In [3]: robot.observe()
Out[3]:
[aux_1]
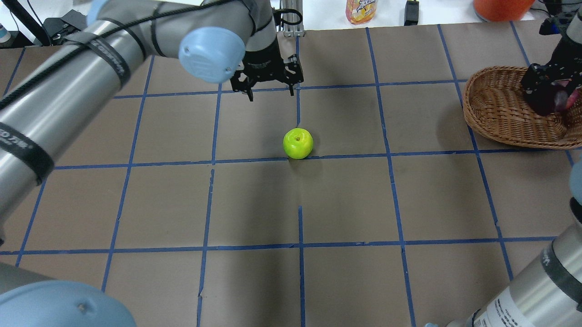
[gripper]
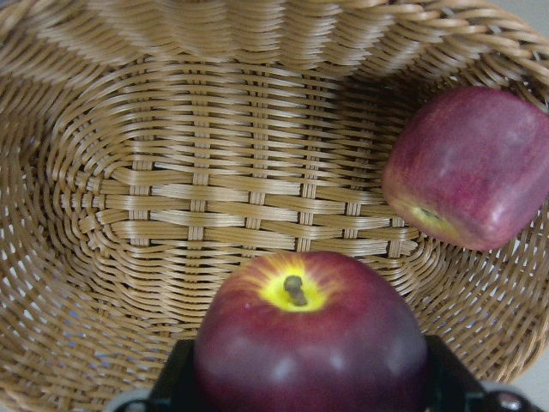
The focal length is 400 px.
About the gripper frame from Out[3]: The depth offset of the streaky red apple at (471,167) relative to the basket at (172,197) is -5.1 centimetres.
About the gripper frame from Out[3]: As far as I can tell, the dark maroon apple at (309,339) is 12.2 centimetres from the camera.
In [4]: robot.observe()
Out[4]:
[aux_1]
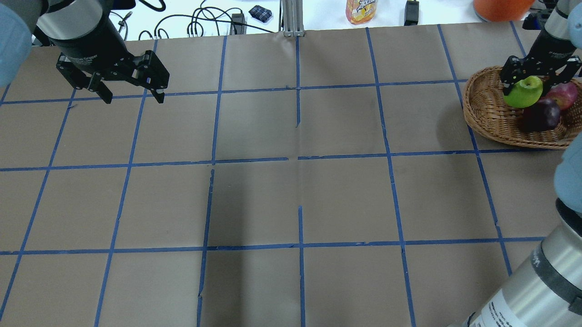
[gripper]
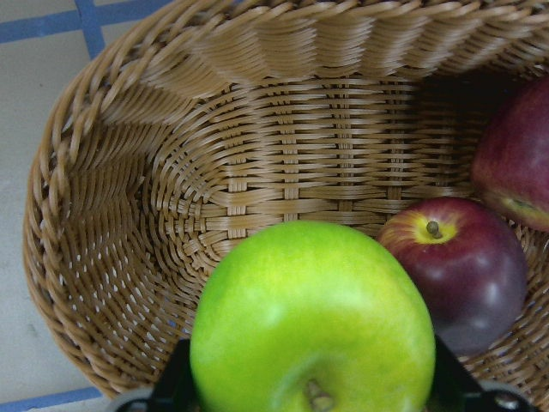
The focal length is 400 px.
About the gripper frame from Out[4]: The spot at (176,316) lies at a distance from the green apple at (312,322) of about 14.9 centimetres.
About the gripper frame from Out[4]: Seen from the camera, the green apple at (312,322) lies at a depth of 12.8 centimetres.
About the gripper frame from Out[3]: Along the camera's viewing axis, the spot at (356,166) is 24.2 centimetres out.
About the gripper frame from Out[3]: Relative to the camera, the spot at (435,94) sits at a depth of 23.2 centimetres.
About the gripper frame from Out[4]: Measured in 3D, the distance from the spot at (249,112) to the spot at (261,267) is 11.8 centimetres.
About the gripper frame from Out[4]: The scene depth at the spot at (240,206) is 24.2 centimetres.
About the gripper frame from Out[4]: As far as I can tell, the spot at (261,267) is 13.6 centimetres from the camera.
